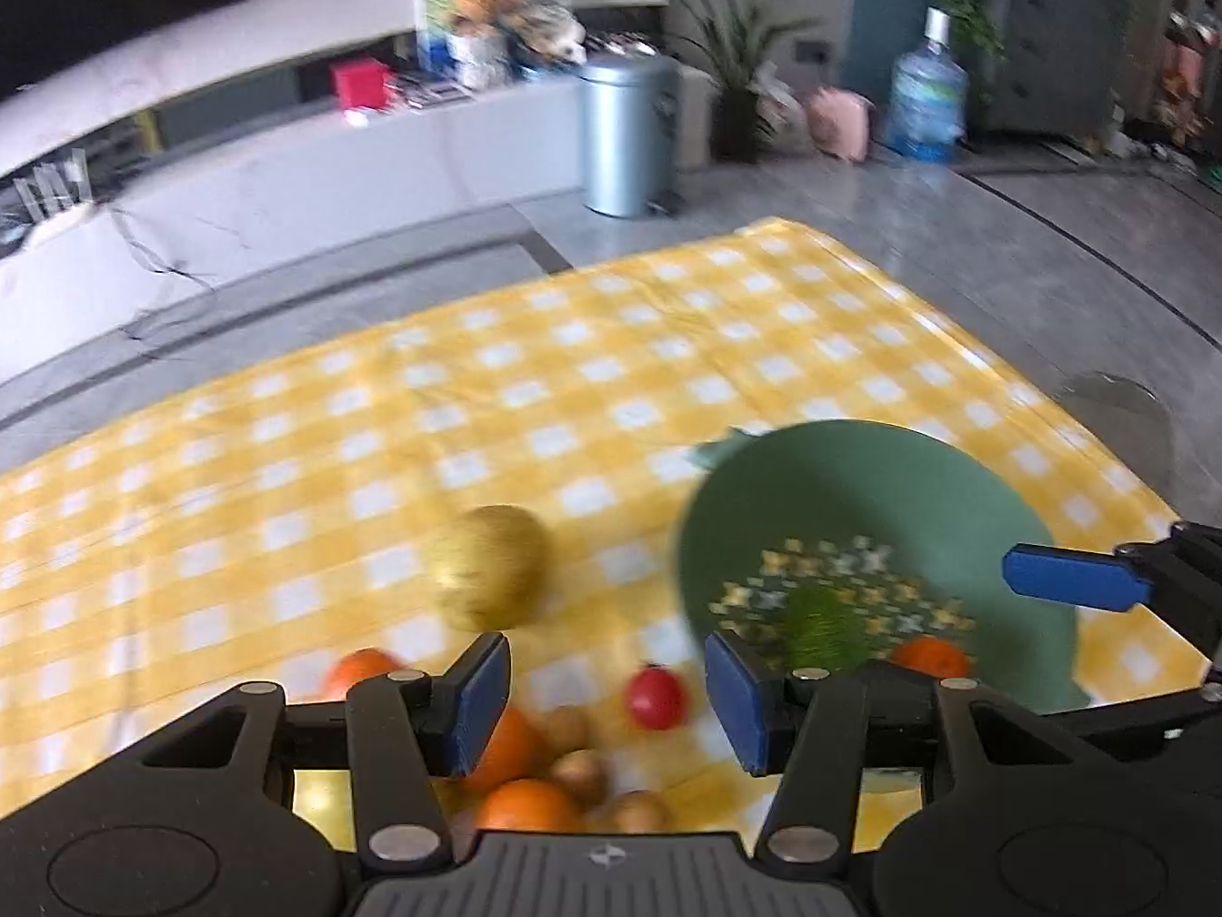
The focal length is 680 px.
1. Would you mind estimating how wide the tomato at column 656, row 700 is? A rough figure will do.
Close to 3 cm.
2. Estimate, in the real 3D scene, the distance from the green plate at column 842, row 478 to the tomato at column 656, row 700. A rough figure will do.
approx 16 cm
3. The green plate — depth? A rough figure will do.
About 35 cm.
